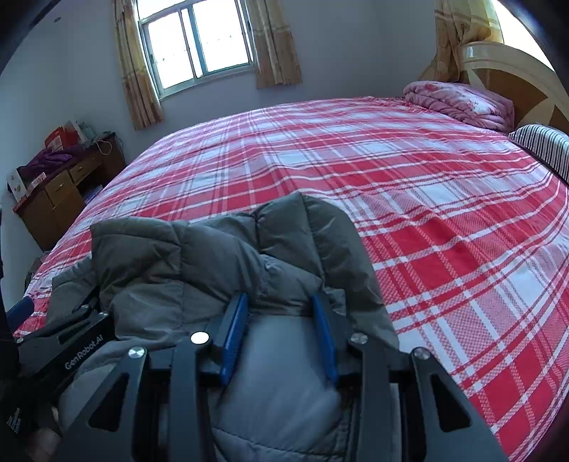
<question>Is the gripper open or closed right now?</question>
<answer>The gripper looks open, with a gap between its two fingers.</answer>
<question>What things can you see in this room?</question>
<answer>Bed, plaid bedspread, grey quilted item, folded pink blanket, striped item, headboard, curtains, window, wooden cabinet, gripper.</answer>
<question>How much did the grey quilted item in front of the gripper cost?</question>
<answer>I can't tell its price from a photo.</answer>
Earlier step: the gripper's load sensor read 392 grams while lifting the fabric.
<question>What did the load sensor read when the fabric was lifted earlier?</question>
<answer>The load sensor read 392 grams.</answer>
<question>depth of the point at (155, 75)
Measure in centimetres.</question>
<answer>about 133.9 cm</answer>
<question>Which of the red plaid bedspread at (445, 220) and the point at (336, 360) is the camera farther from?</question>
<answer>the red plaid bedspread at (445, 220)</answer>
